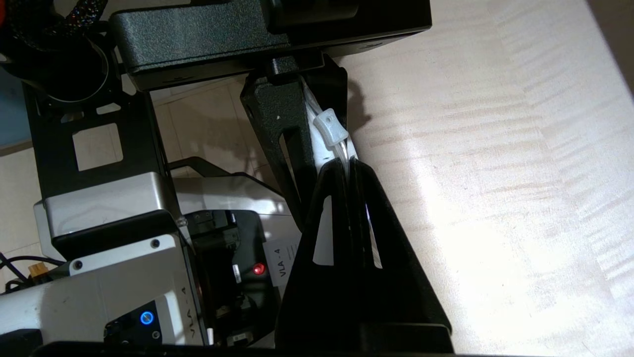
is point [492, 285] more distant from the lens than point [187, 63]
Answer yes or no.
Yes.

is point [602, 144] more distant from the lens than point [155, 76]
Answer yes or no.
Yes.

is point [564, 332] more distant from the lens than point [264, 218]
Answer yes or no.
No.

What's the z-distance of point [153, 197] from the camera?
427 millimetres.

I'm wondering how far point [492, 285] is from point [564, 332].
57 millimetres.

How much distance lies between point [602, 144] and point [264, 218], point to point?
660 millimetres.

